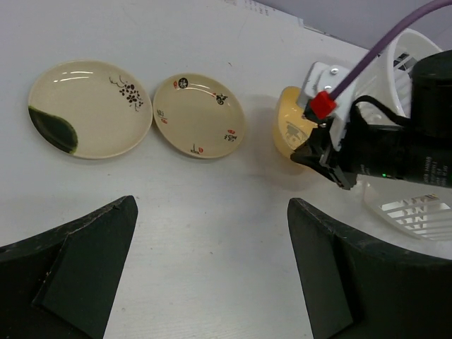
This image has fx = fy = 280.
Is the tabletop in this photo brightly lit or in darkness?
brightly lit
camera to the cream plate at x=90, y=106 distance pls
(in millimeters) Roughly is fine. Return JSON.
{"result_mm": 377}
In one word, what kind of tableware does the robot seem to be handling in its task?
plates
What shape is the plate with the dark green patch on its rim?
round
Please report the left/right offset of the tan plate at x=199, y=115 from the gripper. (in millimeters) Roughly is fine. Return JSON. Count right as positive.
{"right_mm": -30}
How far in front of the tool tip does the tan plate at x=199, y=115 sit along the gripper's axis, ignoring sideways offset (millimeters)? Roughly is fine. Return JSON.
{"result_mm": 269}
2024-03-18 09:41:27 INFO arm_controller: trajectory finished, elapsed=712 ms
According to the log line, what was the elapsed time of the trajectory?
712 ms
